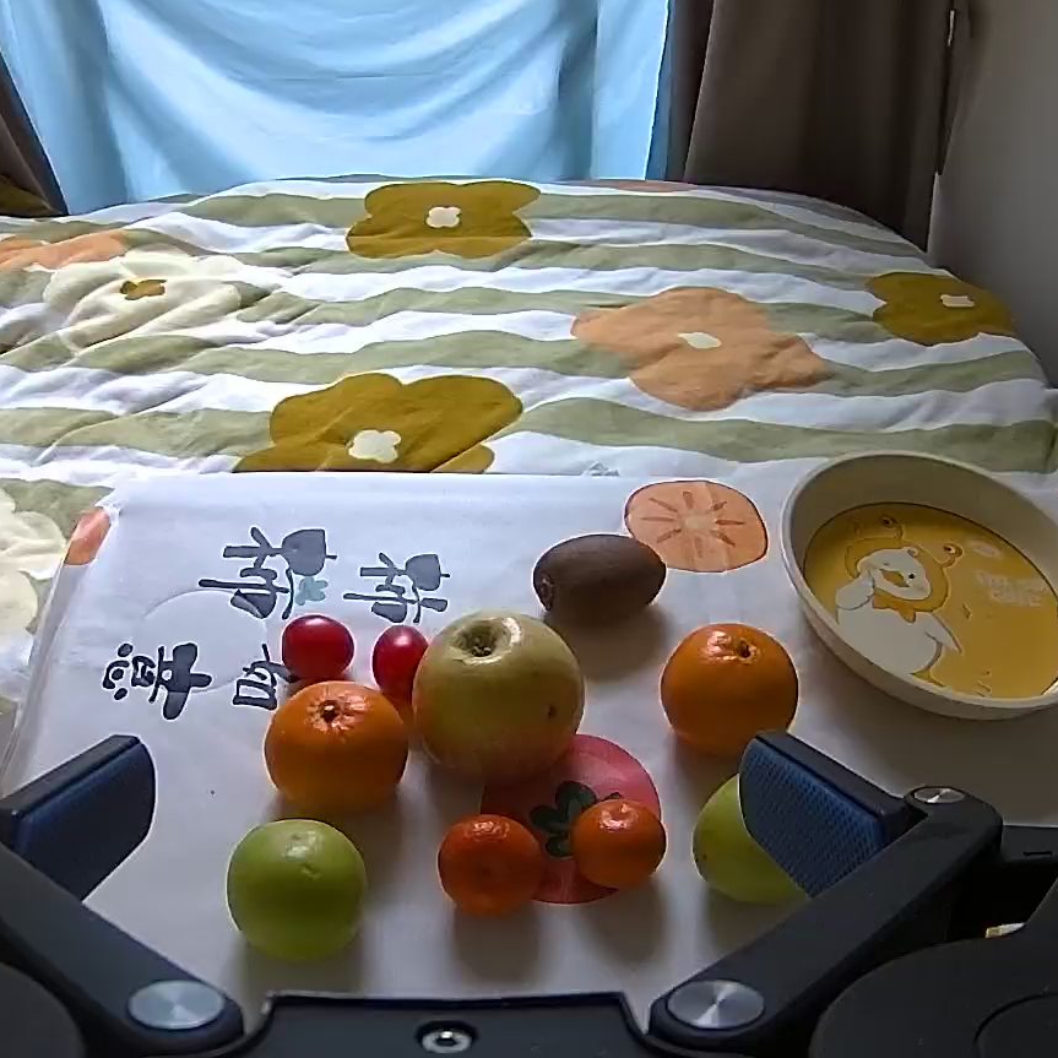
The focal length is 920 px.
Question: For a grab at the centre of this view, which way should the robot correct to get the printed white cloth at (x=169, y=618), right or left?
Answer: Left.

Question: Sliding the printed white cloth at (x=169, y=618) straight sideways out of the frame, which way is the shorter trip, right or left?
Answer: Left.

